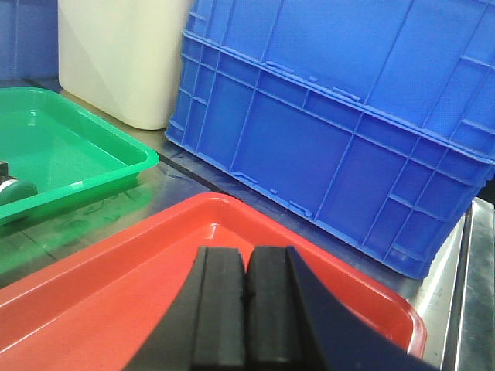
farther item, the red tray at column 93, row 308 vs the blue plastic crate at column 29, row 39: blue plastic crate
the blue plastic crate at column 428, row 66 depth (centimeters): 38.9
